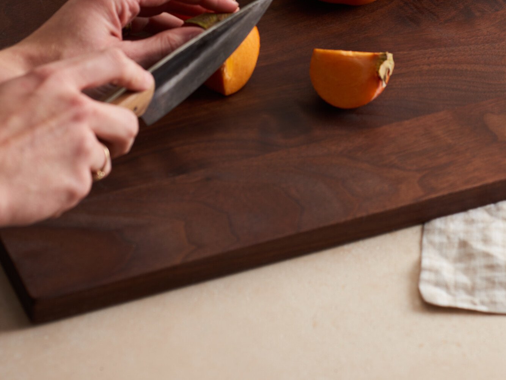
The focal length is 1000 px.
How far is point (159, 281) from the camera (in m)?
0.602
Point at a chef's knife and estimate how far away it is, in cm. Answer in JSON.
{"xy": [191, 63], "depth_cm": 61.7}
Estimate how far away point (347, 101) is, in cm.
66.0
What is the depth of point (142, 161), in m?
0.634
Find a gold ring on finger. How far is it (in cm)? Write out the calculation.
Pixel: (104, 167)
Endpoints: (98, 181), (108, 148)
Apparent size = √((108 − 98)² + (181 − 148)²) = 34 px
Actual size ≈ 2.0 cm
Depth = focal length × actual size ÷ apparent size = 1000 × 2.0 ÷ 34 = 58.8 cm
